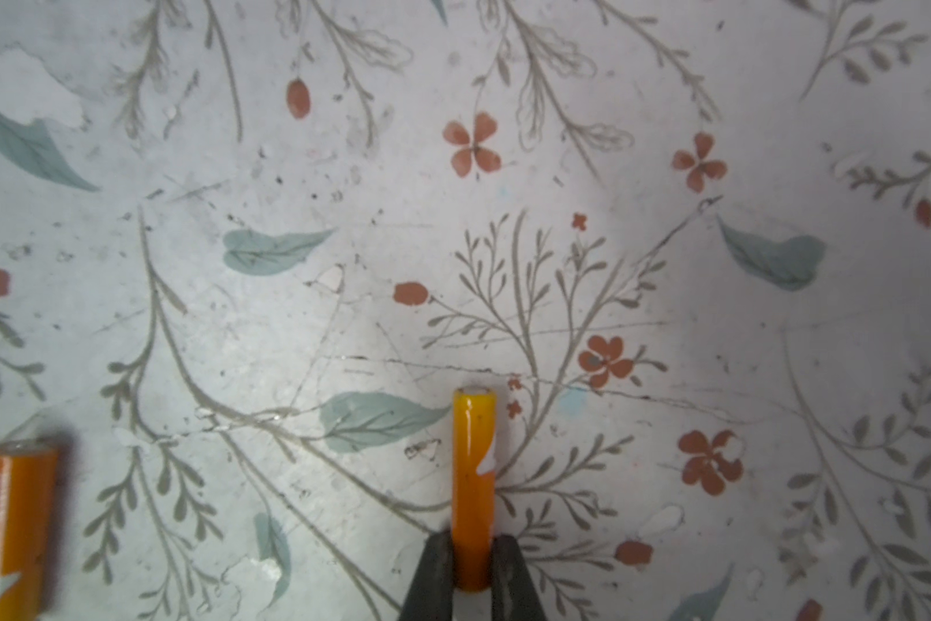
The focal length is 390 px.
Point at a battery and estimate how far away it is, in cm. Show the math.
Location: (473, 467)
Opposite edges: (471, 591), (474, 391)
Span in pixels = sqrt((474 - 471)**2 + (591 - 391)**2) = 200 px
Physical span ~ 4.5 cm
Depth = focal length * physical span / span in pixels = 390 * 4.5 / 200 = 8.8 cm
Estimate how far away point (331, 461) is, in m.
0.096
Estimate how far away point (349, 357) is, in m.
0.094
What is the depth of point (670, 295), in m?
0.095
